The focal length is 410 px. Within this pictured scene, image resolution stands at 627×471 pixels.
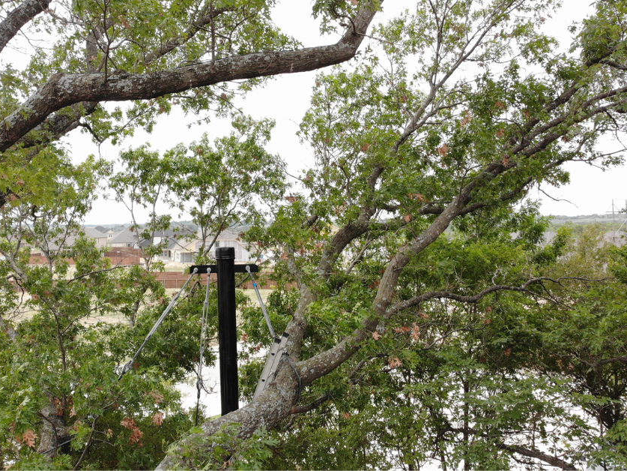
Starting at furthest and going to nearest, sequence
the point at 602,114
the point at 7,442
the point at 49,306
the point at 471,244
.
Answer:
the point at 471,244
the point at 602,114
the point at 49,306
the point at 7,442

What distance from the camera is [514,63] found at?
442 cm

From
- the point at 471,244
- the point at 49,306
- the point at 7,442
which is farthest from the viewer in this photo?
the point at 471,244

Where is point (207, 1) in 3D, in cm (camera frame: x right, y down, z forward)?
(-80, -175, 300)

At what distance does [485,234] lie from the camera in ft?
18.8

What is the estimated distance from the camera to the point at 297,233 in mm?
4439

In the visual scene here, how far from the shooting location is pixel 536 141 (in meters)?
4.46

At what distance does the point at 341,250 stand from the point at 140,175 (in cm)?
287

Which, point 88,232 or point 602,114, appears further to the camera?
point 88,232

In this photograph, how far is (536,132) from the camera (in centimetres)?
407

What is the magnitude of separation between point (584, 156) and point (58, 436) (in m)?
5.42

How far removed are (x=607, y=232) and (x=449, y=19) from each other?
11583 millimetres

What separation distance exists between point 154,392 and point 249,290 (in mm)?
4332

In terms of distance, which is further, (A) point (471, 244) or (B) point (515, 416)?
(A) point (471, 244)

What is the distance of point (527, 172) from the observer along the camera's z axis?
406 cm

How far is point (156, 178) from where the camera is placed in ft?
17.2

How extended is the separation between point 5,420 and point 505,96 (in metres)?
4.78

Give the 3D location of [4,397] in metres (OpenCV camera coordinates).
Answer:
(-1.85, 0.97, 2.27)

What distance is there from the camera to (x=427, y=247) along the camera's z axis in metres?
5.06

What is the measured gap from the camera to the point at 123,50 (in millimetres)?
3198

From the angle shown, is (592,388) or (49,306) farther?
(592,388)

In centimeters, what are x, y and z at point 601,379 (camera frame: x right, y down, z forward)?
(286, 145, 446)

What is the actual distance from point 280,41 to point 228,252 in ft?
7.46
